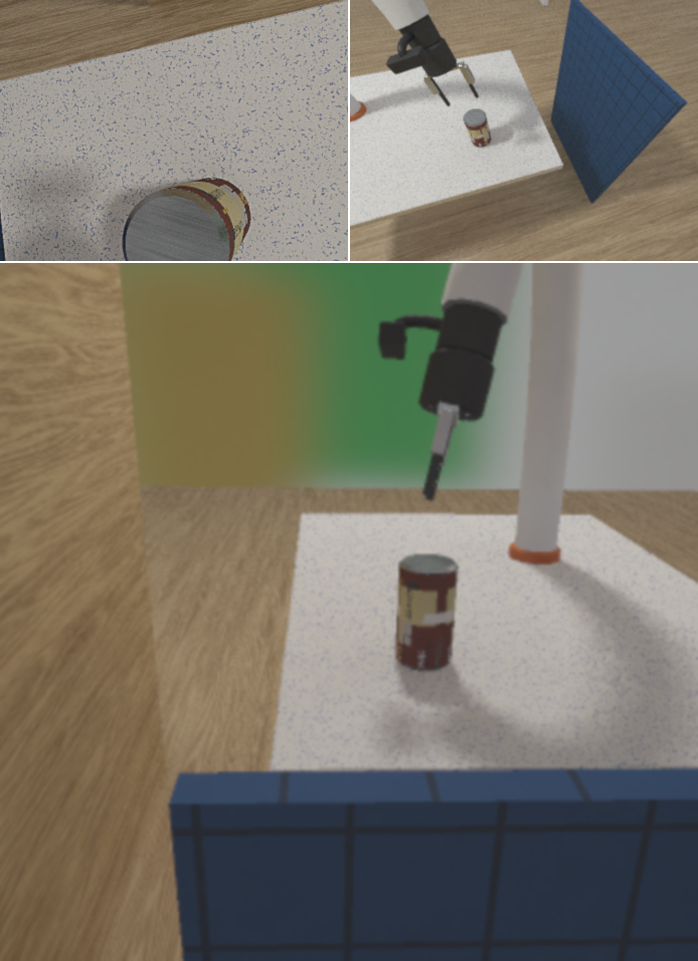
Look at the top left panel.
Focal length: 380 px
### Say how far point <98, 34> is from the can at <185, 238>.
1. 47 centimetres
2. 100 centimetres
2. 100 centimetres

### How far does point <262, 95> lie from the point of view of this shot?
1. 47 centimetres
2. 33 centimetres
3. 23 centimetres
2. 33 centimetres

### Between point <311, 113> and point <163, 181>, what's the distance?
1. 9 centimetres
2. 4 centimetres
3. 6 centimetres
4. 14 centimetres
4. 14 centimetres

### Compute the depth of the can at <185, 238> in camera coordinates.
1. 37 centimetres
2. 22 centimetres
2. 22 centimetres

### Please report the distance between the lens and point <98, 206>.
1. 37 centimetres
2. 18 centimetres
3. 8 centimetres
1. 37 centimetres

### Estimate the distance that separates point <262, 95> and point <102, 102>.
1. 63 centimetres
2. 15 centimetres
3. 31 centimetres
2. 15 centimetres

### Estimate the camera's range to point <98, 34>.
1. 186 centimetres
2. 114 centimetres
2. 114 centimetres

